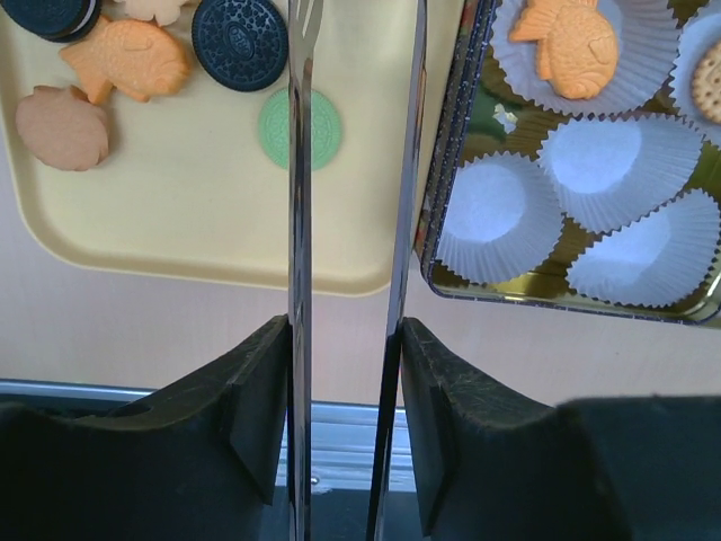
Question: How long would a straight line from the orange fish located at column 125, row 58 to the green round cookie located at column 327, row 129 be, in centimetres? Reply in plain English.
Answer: The orange fish located at column 125, row 58 and the green round cookie located at column 327, row 129 sit about 10.0 cm from each other.

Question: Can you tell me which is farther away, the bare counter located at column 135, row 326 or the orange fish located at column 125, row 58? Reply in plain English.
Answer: Depth comparison of the bare counter located at column 135, row 326 and the orange fish located at column 125, row 58: the farther is the bare counter.

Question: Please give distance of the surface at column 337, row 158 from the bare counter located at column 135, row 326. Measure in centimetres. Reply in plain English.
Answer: Measured point to point, the surface at column 337, row 158 and the bare counter located at column 135, row 326 are 17.4 cm apart.

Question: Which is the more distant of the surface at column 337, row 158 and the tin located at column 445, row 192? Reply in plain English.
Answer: Comparing how far the surface at column 337, row 158 and the tin located at column 445, row 192 are from the camera, the farther is the surface at column 337, row 158.

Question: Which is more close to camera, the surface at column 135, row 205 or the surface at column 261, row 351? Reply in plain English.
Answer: From the camera's viewpoint, the closer of the surface at column 135, row 205 and the surface at column 261, row 351 is the surface at column 261, row 351.

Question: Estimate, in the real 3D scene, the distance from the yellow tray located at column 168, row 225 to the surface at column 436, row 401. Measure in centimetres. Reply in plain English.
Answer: The vector from the yellow tray located at column 168, row 225 to the surface at column 436, row 401 has a length of 22.6 cm.

